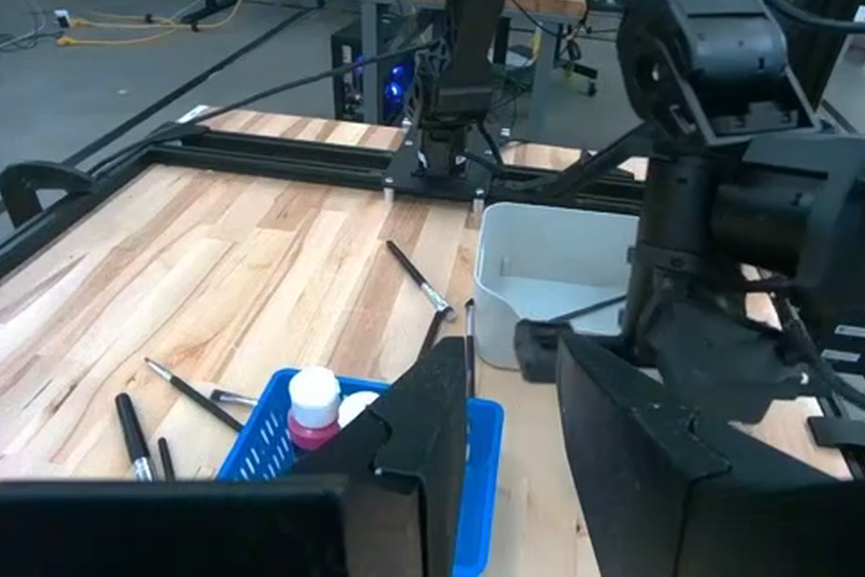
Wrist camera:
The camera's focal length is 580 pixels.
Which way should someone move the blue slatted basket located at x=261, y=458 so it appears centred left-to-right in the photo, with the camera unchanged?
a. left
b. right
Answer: b. right
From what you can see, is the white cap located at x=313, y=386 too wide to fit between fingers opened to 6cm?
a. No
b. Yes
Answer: a. No
